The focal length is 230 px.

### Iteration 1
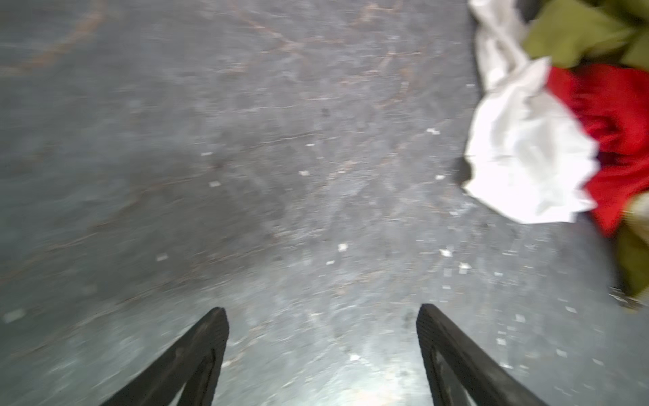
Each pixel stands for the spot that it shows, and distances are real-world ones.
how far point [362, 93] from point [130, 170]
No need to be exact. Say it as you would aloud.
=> Twenty-two centimetres.
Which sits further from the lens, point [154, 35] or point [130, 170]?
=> Point [154, 35].
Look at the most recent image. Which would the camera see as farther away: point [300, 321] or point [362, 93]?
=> Point [362, 93].

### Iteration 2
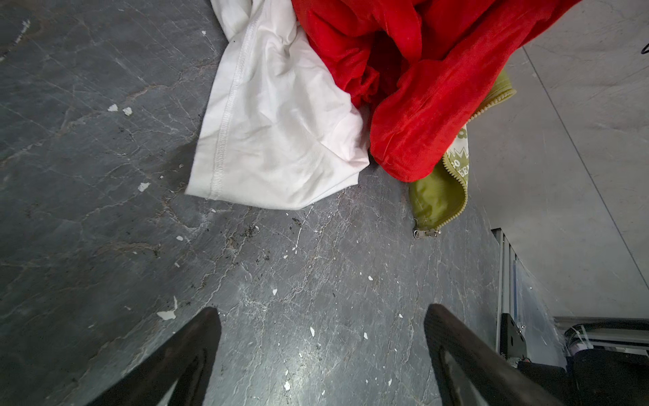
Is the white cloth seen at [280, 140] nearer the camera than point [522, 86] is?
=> Yes.
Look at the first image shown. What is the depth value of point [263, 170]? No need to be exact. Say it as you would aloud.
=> Nineteen centimetres.
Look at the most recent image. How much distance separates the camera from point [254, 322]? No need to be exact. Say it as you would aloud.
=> Sixteen centimetres.
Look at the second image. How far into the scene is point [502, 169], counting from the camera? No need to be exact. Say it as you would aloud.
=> Fifty-one centimetres.
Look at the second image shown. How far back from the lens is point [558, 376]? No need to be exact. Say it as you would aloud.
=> Thirty centimetres.
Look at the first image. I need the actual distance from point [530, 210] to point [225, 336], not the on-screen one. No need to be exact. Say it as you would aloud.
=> Thirty-two centimetres.
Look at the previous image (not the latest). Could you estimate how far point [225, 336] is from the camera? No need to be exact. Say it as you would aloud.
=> Nine centimetres.
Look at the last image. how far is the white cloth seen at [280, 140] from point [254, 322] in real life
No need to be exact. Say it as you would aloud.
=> Fourteen centimetres.
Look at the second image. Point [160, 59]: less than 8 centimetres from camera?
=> No.
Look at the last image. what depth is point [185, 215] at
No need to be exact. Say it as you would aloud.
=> Sixteen centimetres.
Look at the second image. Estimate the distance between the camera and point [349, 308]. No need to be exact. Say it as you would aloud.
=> Twenty-one centimetres.
